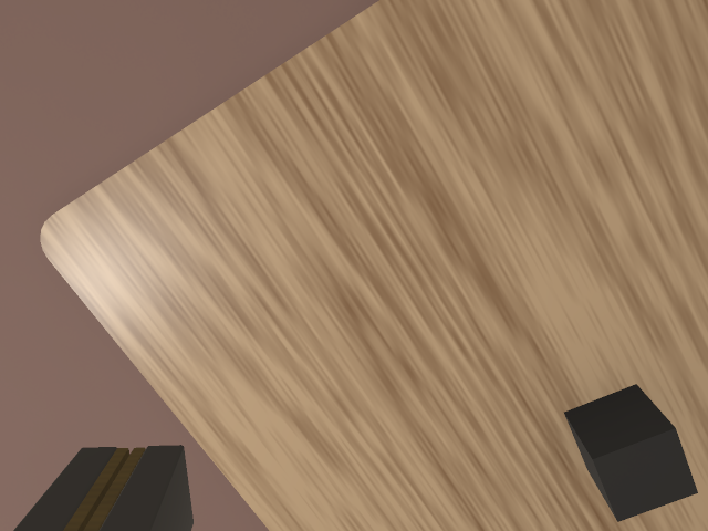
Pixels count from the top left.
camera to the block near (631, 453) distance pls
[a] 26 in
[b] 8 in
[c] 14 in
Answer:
b
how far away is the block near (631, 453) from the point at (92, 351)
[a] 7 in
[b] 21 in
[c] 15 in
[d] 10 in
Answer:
a
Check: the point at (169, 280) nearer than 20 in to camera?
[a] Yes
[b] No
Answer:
a
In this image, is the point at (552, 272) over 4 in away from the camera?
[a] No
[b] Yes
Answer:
b
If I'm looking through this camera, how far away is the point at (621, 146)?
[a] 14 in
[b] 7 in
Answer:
b
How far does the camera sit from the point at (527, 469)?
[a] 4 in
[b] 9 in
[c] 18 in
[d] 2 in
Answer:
b
